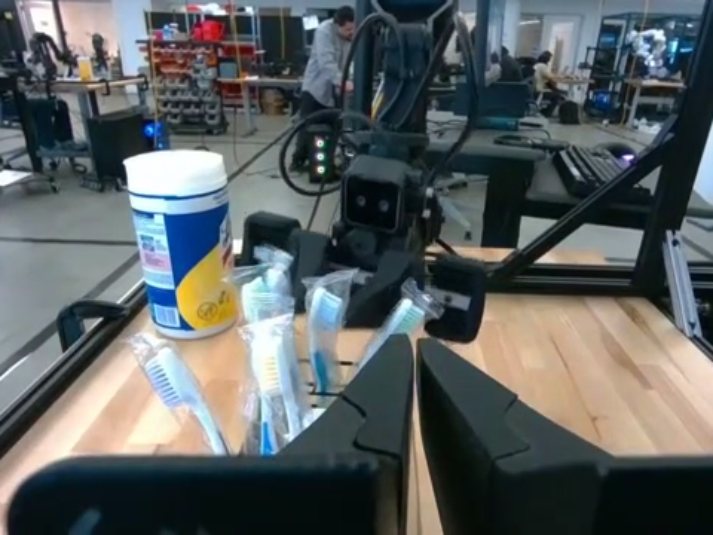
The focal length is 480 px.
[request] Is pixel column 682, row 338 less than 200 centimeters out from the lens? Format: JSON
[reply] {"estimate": true}
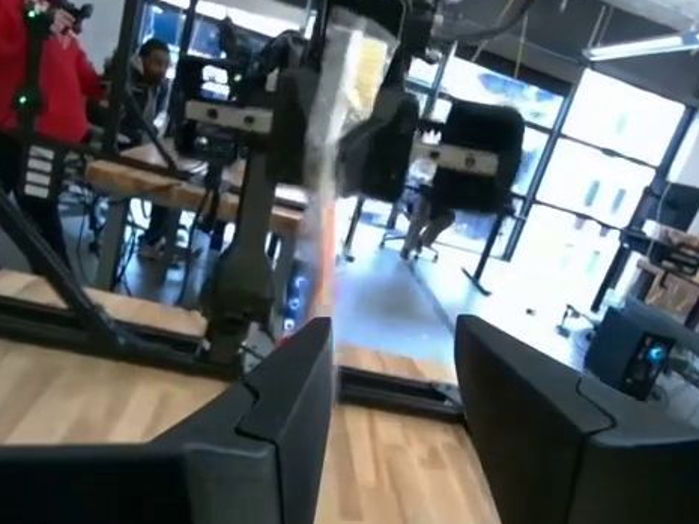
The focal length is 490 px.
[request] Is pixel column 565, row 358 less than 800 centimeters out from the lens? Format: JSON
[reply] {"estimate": true}
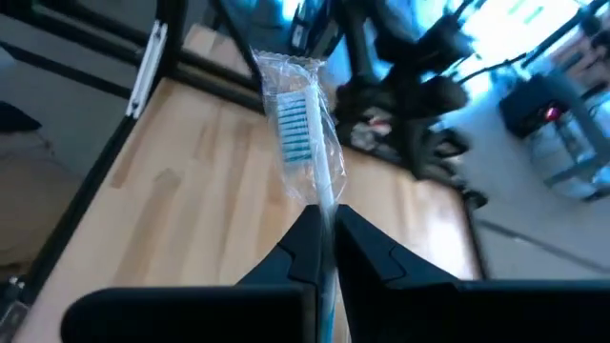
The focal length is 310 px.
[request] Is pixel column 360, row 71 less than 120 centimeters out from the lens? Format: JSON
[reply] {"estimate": true}
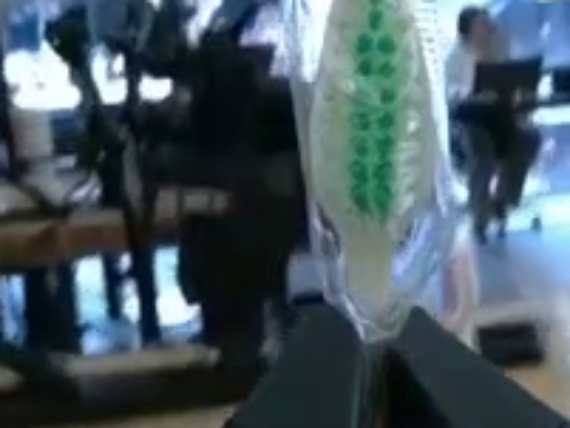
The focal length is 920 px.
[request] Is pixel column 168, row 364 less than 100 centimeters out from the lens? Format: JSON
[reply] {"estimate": true}
